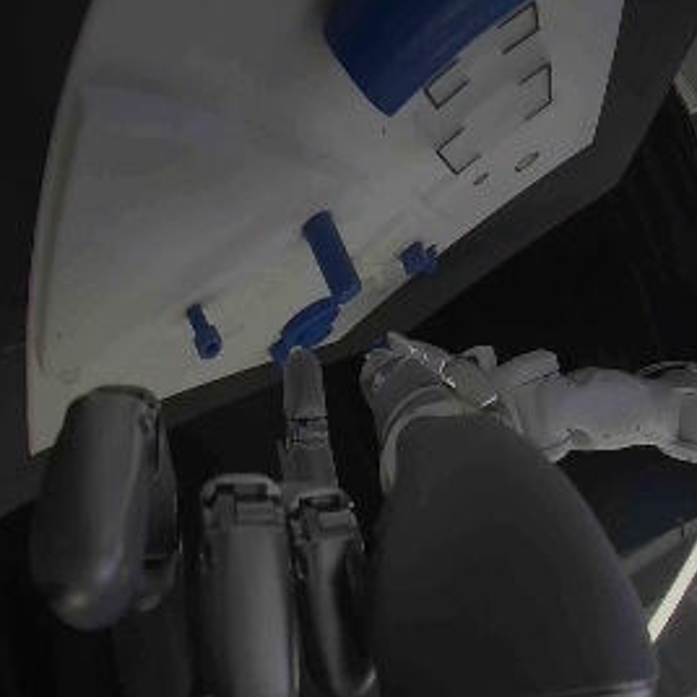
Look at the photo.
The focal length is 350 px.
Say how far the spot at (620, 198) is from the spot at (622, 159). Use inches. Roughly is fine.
About 34 inches, straight-line.
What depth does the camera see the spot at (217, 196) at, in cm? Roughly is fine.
Its depth is about 12 centimetres.
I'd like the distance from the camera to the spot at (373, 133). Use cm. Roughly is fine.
16 centimetres.
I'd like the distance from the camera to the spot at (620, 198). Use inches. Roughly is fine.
That's 41 inches.
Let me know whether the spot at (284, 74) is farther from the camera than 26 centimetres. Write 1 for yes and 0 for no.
0
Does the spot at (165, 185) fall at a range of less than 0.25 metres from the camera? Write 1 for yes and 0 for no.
1
